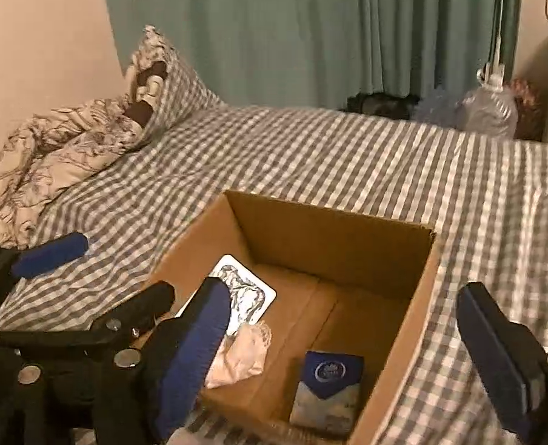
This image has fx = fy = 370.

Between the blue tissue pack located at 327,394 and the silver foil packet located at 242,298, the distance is five inches.
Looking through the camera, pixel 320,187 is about twenty inches away.
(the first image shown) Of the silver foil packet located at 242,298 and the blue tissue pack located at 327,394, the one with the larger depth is the silver foil packet.
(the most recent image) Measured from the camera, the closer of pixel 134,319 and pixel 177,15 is pixel 134,319.
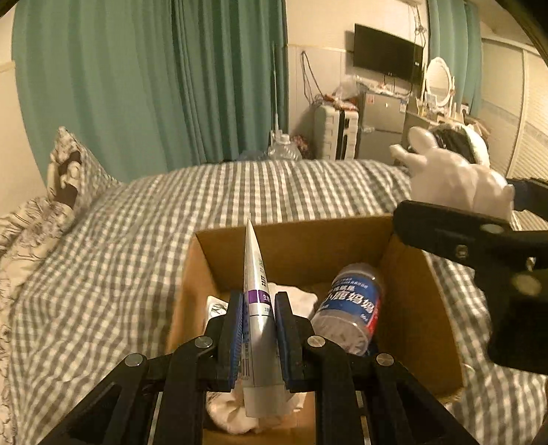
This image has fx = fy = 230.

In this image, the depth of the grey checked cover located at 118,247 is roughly twelve inches.
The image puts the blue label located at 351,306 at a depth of seven inches.
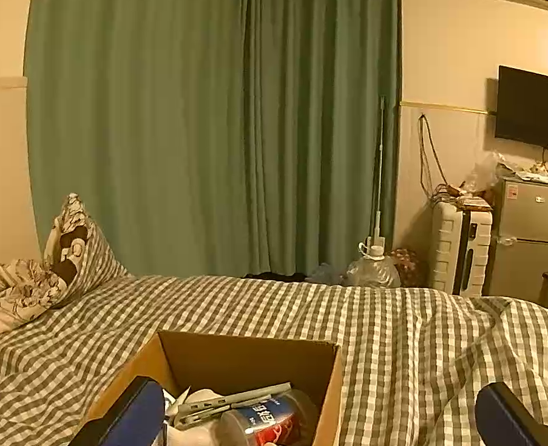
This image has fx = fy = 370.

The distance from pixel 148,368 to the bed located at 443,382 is fourteen inches.
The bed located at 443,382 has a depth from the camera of sixteen inches.
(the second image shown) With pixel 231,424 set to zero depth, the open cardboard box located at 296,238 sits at four inches.
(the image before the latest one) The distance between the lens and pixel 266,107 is seventy-six inches.
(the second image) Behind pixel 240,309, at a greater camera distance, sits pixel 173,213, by eleven inches.
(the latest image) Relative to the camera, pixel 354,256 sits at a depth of ninety-four inches.
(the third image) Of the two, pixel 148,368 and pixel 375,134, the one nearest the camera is pixel 148,368.
